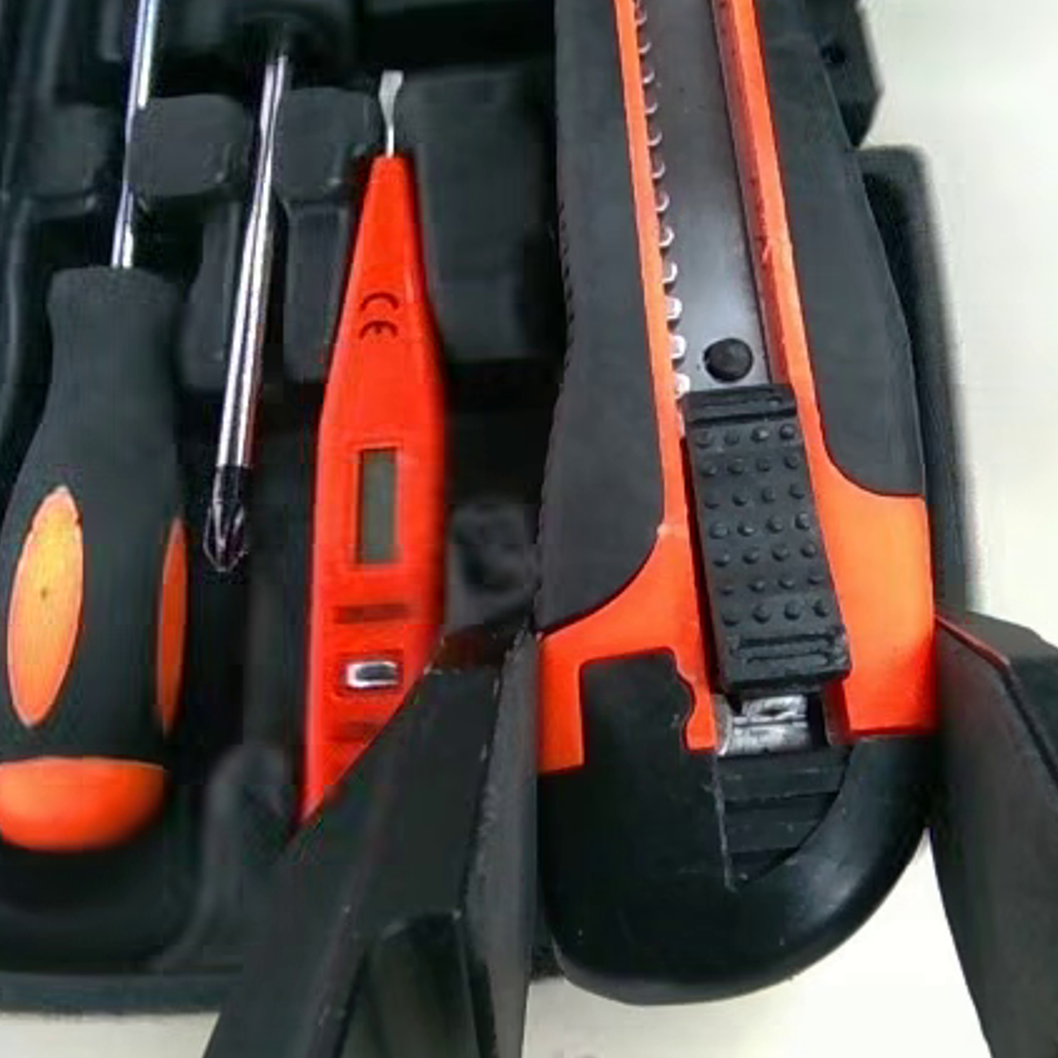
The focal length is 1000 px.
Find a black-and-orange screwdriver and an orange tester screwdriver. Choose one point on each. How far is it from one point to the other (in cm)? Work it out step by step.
Black-and-orange screwdriver: pixel (83, 628), depth ≈ 12.5 cm
Orange tester screwdriver: pixel (379, 452), depth ≈ 13.3 cm
Gap in the image plane ≈ 4.2 cm
Depth gap = 13.3 - 12.5 = 0.8 cm
Total distance = sqrt(gap in the image plane^2 + depth gap^2) = sqrt(4.2^2 + 0.8^2) = 4.3 cm
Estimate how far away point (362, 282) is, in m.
0.14
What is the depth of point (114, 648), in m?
0.13
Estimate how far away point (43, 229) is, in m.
0.15
